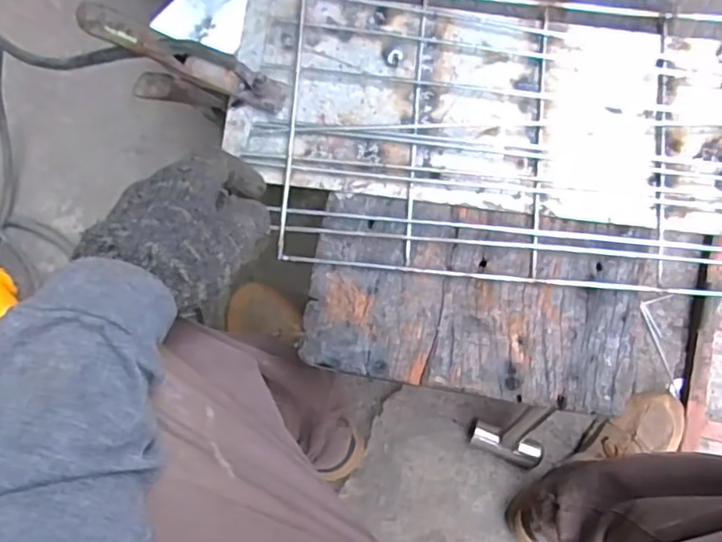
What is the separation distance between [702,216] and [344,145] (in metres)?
0.280

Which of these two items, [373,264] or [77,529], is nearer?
[77,529]

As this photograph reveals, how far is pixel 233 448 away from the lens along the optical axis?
35.9 cm

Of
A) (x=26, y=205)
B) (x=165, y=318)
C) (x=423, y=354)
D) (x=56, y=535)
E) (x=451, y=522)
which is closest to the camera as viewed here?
(x=56, y=535)

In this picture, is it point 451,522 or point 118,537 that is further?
point 451,522

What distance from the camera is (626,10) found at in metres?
0.482

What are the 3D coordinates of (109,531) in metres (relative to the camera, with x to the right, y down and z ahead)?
(-0.122, 0.130, 0.295)

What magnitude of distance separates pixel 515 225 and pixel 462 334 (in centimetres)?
9.4

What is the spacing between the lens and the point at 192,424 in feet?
1.197

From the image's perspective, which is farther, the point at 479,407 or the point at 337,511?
the point at 479,407

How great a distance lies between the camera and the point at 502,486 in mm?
762

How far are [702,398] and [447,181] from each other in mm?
543

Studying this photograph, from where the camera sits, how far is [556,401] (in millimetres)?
413

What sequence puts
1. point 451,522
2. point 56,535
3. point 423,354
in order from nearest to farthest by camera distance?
point 56,535 < point 423,354 < point 451,522

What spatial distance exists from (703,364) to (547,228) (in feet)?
1.581

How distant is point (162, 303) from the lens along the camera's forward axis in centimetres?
33.5

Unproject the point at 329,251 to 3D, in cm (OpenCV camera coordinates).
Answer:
(-2.0, -1.1, 45.2)

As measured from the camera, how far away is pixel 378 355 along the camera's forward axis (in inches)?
16.89

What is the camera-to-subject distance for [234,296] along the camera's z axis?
2.757ft

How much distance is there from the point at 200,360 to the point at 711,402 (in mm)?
717

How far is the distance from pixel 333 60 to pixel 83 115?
1.982 feet

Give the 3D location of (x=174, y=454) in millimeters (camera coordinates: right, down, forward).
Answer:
(-108, 110, 354)

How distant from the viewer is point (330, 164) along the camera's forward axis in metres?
0.470
